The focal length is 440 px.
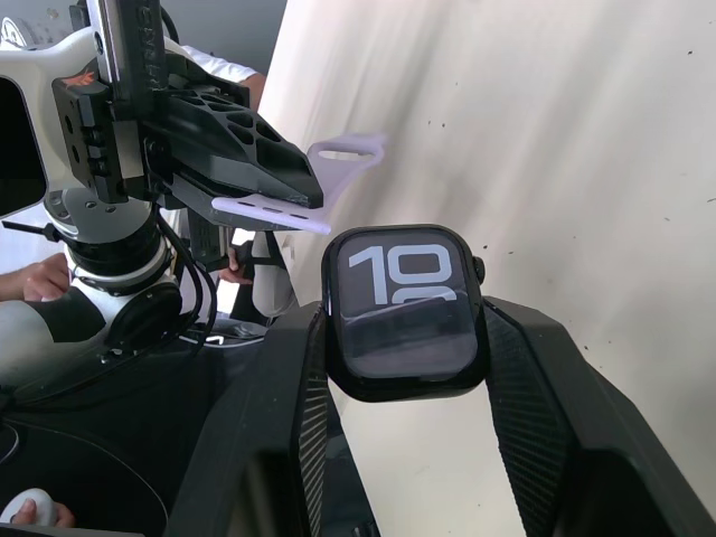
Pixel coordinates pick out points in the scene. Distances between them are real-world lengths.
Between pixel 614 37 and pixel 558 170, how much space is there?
43mm

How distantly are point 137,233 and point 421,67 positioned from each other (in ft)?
0.673

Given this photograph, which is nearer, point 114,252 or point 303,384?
point 303,384

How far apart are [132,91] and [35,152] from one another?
4.5 cm

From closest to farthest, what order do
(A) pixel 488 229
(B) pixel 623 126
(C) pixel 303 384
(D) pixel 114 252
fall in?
(C) pixel 303 384 → (B) pixel 623 126 → (A) pixel 488 229 → (D) pixel 114 252

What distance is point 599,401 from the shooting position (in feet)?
0.203

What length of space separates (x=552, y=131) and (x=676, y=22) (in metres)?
0.043

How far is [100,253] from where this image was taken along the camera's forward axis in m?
0.287

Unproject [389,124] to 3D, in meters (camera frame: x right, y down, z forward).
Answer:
(0.019, -0.087, 0.270)

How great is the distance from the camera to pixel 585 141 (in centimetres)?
14.1

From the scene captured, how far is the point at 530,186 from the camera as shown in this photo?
0.159m

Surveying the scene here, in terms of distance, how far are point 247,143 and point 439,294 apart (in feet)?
0.216

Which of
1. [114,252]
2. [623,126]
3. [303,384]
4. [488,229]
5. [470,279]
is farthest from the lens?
[114,252]

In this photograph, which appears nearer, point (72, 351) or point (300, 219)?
point (300, 219)

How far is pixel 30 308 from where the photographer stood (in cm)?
29.8

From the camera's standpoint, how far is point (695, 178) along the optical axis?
11.1 centimetres

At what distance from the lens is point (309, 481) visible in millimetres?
64

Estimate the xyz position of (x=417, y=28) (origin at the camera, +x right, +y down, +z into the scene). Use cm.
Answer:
(3.5, -14.1, 25.9)

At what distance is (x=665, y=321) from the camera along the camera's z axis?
0.365 feet

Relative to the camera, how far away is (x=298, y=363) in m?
0.071

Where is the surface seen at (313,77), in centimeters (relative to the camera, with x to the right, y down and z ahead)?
(-4.5, -18.6, 43.3)

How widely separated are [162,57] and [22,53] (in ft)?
0.170
